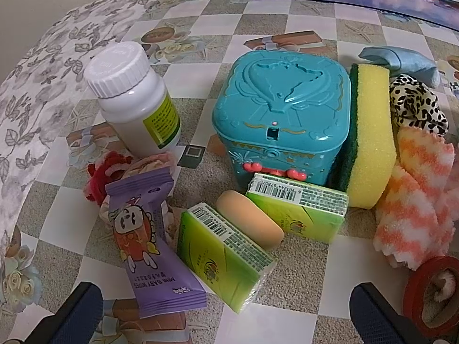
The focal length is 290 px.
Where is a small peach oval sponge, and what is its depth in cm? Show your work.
Position in the image: (250, 219)
Endpoints: (220, 194), (278, 244)
Span in the image = √((278 - 220)² + (244 - 194)²) = 77 px
Actual span ≈ 4.8 cm
Distance from the camera = focal length × actual span / span in the image = 290 × 4.8 / 77 = 18.1 cm
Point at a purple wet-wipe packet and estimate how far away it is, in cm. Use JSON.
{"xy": [150, 240], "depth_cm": 16.9}
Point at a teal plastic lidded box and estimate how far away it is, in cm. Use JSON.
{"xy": [281, 117], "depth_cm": 15.4}
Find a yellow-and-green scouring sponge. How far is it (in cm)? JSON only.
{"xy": [368, 137], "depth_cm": 15.5}
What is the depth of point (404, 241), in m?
0.151
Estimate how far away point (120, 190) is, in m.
0.198
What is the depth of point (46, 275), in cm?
23.3
